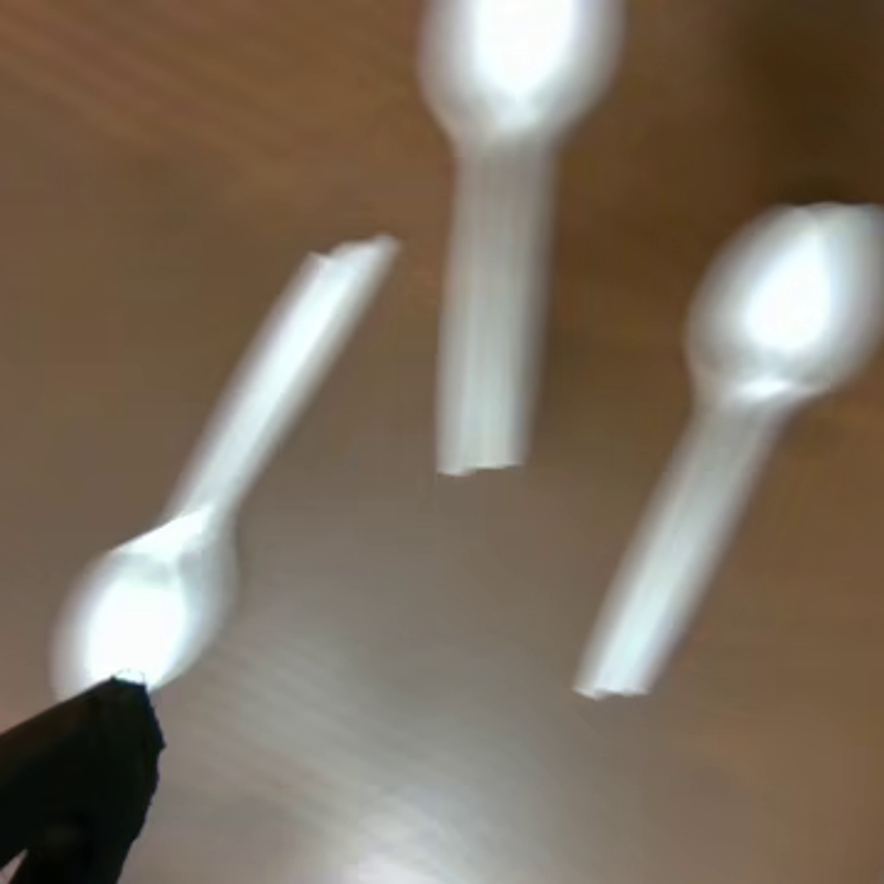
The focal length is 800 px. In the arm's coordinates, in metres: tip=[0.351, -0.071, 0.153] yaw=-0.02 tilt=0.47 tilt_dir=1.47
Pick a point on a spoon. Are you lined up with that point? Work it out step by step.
Spoon: pixel (791, 310)
Going straight down, the gripper lands at: (495, 553)
Offset right in the picture ~ 0.093 m
Offset up in the picture ~ 0.079 m
Picture right, in the arm's axes = (cos(yaw), sin(yaw)) = (cos(-0.02), sin(-0.02)) = (1.000, -0.020)
Picture up, in the arm's axes = (-sin(yaw), cos(yaw)) = (0.020, 1.000)
Move = offset right * picture right + offset up * picture up = 0.093 * (1.000, -0.020) + 0.079 * (0.020, 1.000) = (0.095, 0.077) m
New position = tip + move = (0.351, -0.071) + (0.095, 0.077) = (0.446, 0.006) m
Distance to move = sqrt(0.095**2 + 0.077**2) = 0.122 m
Lined up (within 0.02 m)? 0.122 >= 0.02, so no
